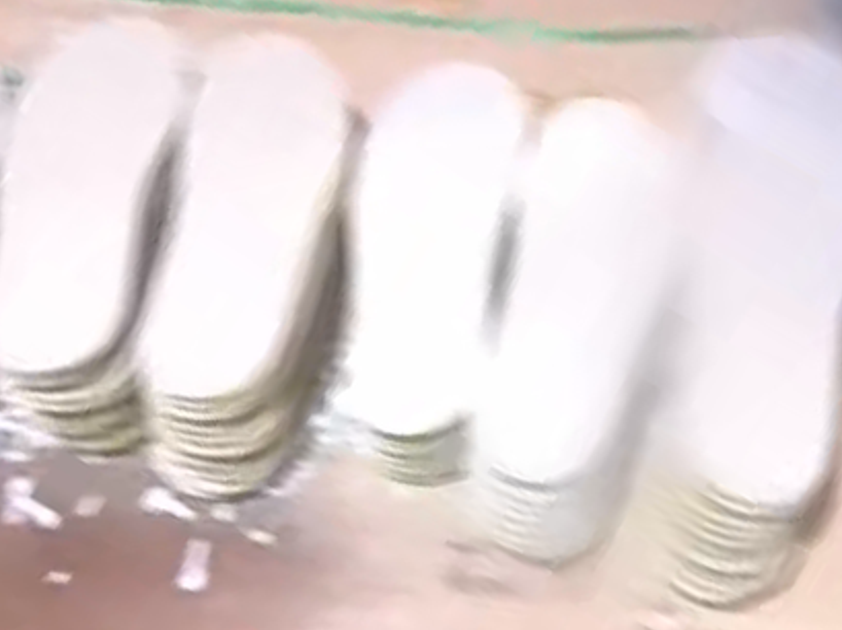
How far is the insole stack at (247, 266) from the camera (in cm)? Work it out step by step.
Endpoints: (291, 39), (197, 500)
True size ≈ 25.3 cm
Apparent size = √((291 - 197)² + (500 - 39)²) = 470 px
Focal length ≈ 1370 px
Distance from the camera = focal length · true size / apparent size = 1370 · 25.3 / 470 = 73.7 cm
